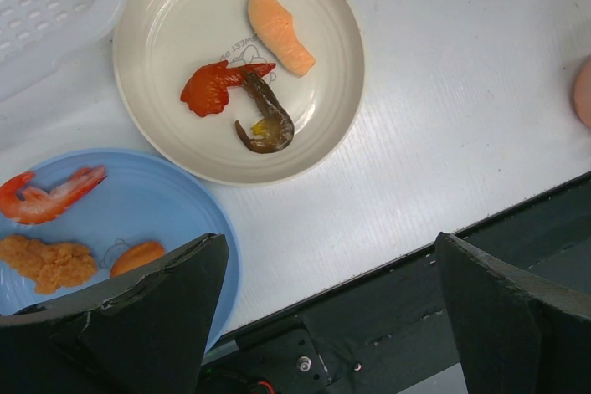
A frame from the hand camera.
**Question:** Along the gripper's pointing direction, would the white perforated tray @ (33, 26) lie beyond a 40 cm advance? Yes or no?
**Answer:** no

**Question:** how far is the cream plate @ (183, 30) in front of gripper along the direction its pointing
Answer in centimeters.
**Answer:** Something like 21.5 cm.

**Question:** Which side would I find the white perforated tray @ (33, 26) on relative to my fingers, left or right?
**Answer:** I'm going with left.

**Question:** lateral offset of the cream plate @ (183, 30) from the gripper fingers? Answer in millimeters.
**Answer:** My estimate is 124 mm left.

